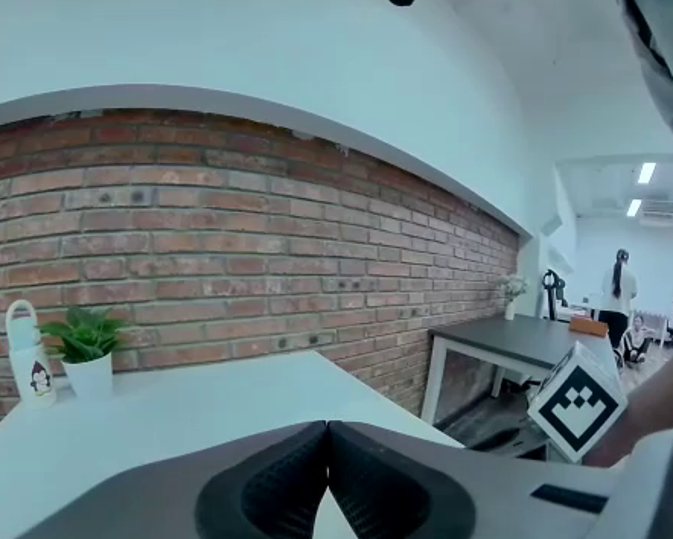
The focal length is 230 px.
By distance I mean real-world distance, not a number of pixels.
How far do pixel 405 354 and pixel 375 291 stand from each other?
1.225 ft

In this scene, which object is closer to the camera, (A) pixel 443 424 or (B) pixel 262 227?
(B) pixel 262 227

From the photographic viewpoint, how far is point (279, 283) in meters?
0.679

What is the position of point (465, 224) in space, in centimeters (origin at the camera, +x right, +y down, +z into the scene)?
(76.1, -28.5, 129.5)

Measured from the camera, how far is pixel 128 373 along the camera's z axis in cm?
43.3

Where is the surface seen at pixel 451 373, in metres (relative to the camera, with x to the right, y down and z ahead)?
(0.744, 0.642, 1.284)

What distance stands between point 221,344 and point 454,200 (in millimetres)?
1325

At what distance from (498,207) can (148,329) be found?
1.761 meters

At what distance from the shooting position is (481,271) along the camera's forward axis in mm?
1449

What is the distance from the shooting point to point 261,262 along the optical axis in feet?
2.133

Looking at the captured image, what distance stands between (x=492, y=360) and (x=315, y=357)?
0.736 meters

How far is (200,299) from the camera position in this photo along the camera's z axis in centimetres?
55.5

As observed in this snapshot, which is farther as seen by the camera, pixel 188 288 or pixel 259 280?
pixel 259 280

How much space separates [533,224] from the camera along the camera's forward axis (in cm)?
180.3

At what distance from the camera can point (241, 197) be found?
0.621 meters

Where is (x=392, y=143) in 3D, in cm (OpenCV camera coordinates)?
(18.7, -42.9, 74.9)

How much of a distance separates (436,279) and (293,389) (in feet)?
3.035

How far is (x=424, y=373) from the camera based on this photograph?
3.642 ft

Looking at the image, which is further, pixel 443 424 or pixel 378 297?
pixel 443 424

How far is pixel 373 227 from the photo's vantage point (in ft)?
2.919

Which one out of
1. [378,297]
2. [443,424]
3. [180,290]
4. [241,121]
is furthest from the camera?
[443,424]

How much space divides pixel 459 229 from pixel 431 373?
82.1cm

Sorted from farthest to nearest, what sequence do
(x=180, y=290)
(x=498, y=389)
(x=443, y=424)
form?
(x=498, y=389) → (x=443, y=424) → (x=180, y=290)
